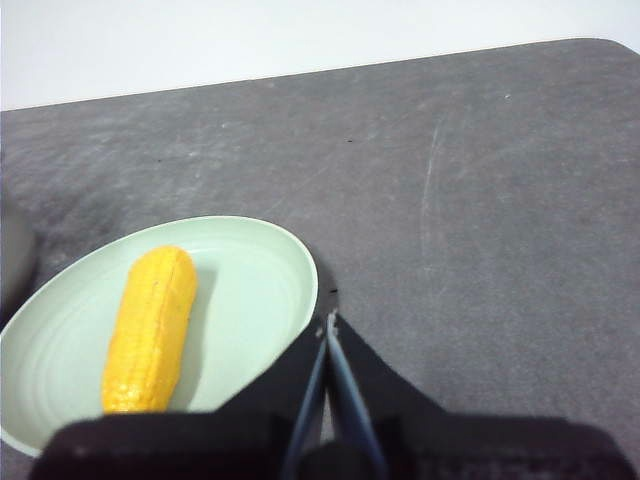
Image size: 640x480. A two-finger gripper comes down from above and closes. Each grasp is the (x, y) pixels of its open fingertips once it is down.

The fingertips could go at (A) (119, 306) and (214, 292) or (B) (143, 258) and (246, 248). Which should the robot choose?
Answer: A

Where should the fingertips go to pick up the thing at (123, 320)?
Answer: [[94, 348], [222, 338]]

